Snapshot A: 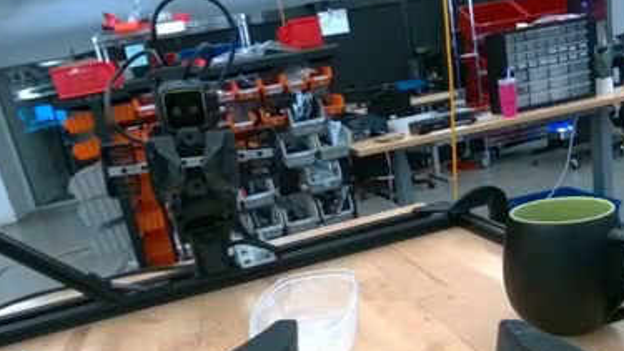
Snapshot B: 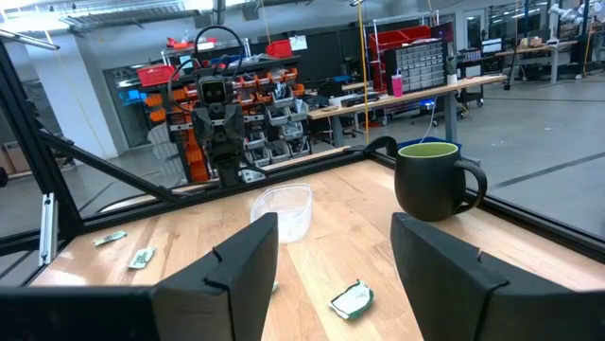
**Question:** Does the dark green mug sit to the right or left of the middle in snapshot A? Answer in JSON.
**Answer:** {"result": "right"}

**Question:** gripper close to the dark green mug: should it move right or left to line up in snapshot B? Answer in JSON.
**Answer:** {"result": "right"}

